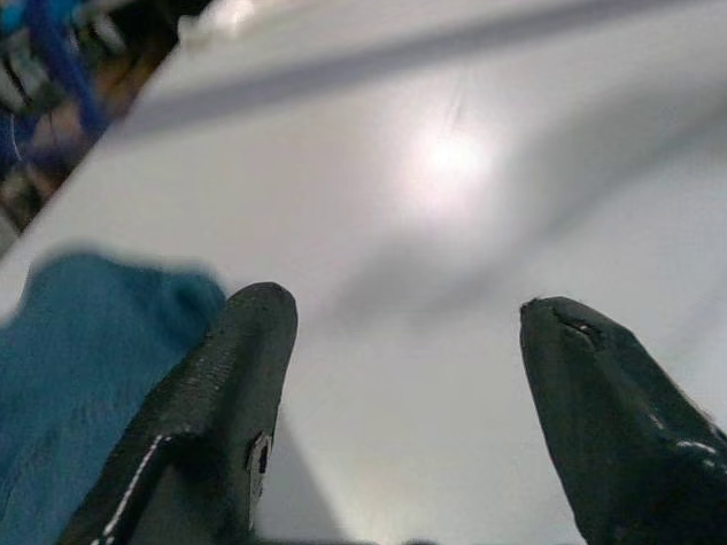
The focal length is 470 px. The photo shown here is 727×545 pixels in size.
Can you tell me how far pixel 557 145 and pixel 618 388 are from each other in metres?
0.211

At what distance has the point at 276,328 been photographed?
0.088 meters

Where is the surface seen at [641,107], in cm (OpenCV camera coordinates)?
(14.3, -8.5, 23.7)

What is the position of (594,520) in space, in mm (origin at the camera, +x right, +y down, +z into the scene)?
(36, 38, 71)

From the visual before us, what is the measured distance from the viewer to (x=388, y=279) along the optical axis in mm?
240

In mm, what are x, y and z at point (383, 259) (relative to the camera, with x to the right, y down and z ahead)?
(10, -6, 250)

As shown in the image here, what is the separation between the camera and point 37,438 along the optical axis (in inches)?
6.74

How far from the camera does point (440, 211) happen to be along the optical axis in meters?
0.253

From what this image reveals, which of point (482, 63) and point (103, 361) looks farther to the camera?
point (482, 63)

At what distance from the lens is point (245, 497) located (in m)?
0.071

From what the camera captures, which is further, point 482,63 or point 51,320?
point 482,63

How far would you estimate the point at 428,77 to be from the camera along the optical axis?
333mm

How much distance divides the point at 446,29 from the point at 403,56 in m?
0.039

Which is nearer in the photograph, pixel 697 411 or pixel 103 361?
pixel 697 411

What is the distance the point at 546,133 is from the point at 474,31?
0.446 ft

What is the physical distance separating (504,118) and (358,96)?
4.98 inches

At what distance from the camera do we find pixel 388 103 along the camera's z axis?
1.100ft

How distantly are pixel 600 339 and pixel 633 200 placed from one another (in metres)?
0.165

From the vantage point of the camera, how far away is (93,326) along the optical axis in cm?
20.1

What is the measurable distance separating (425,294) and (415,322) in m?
0.016

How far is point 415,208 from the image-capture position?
263 millimetres

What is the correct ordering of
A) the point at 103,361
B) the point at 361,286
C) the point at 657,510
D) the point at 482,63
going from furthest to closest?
the point at 482,63, the point at 361,286, the point at 103,361, the point at 657,510

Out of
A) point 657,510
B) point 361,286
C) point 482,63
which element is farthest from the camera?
point 482,63
